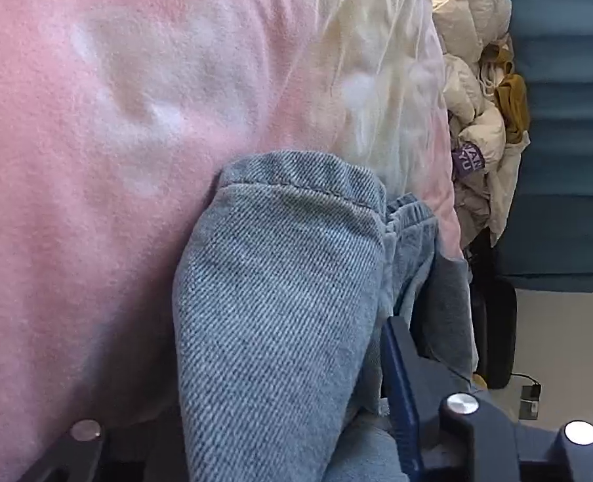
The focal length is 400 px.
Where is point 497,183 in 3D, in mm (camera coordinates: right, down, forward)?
(571, -161, 1037)

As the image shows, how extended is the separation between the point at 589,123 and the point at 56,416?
164.4 centimetres

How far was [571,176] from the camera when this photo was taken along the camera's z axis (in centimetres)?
132.9

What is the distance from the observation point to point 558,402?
1.393 metres

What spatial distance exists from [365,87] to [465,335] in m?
0.208

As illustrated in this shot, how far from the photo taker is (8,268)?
0.064 metres

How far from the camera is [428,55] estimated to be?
0.352 m

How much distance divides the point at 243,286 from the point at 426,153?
0.330 m

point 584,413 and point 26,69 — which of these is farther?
point 584,413

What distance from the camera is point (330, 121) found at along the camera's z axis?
0.679 ft

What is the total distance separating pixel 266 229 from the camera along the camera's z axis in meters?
0.102

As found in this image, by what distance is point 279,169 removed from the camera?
0.114 meters

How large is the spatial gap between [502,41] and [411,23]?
38.15 inches

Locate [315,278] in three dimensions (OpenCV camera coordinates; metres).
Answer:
(0.005, 0.009, 0.100)

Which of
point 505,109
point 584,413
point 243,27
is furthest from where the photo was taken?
point 584,413

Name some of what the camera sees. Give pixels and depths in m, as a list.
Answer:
- jeans [277, 335]: 0.088 m

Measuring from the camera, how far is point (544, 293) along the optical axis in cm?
182.1

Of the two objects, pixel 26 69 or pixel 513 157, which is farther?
pixel 513 157
